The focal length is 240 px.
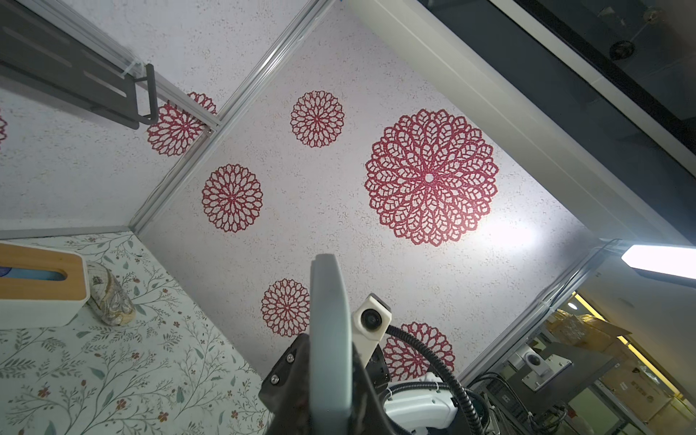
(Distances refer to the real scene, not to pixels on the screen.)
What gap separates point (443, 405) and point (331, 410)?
0.447 metres

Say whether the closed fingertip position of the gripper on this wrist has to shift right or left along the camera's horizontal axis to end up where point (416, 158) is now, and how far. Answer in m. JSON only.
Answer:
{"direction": "right", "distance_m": 0.271}

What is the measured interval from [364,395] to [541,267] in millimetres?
884

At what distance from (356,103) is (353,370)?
781mm

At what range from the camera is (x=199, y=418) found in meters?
0.505

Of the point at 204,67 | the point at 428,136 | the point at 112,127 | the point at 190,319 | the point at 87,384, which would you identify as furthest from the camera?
the point at 428,136

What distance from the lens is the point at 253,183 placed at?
79.3cm

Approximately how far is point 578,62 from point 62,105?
7.584ft

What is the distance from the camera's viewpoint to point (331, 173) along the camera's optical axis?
76.6 centimetres

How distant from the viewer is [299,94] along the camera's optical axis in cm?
77.6

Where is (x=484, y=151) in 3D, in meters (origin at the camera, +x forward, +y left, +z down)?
(0.718, -0.465, -0.177)

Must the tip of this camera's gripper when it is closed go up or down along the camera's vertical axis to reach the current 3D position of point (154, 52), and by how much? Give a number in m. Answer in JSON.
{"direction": "up", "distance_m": 0.370}

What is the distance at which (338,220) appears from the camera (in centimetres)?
76.4

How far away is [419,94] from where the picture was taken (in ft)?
2.421

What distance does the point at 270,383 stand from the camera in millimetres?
225

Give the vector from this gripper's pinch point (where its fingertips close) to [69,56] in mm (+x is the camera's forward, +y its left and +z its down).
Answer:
(269, 384, -274)

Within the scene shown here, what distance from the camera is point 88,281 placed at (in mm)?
503

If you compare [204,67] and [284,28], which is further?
[284,28]

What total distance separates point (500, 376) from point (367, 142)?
2.429 feet

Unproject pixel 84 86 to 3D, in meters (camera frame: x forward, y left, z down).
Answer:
(0.377, 0.375, -0.188)

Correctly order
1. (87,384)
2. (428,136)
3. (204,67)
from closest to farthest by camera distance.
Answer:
(87,384) → (204,67) → (428,136)

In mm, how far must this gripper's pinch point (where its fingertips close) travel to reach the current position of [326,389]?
34

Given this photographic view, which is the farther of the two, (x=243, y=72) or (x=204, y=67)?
(x=243, y=72)

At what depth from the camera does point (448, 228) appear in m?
0.728

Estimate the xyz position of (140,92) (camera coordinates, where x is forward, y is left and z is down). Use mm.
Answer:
(518, 395, -244)

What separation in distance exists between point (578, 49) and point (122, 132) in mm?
2220

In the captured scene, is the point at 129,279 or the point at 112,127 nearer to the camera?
the point at 112,127
